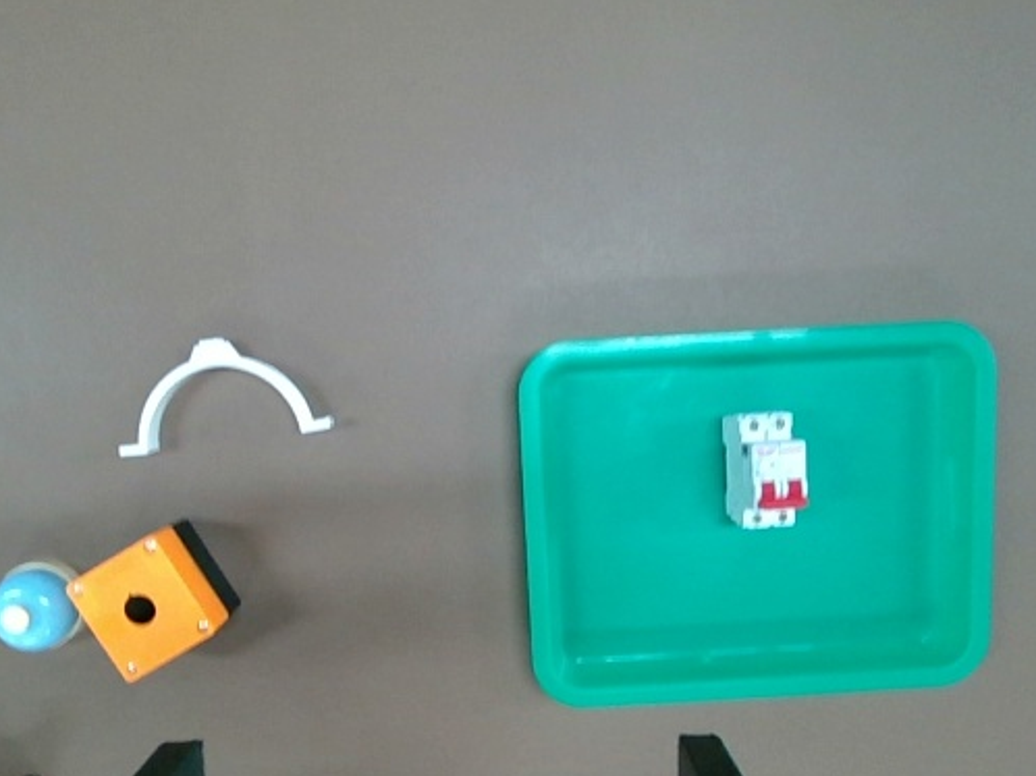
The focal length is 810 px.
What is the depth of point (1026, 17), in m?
0.550
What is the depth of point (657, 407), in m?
0.583
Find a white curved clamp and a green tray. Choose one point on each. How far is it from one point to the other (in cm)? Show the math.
White curved clamp: pixel (214, 353), depth ~ 56.4 cm
Green tray: pixel (663, 602), depth ~ 60.2 cm
Offset across the image ~ 37.0 cm
Depth offset = 60.2 - 56.4 = 3.8 cm
Total distance = sqrt(offset across the image**2 + depth offset**2) = sqrt(37.0**2 + 3.8**2) = 37.2 cm
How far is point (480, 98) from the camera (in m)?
0.556
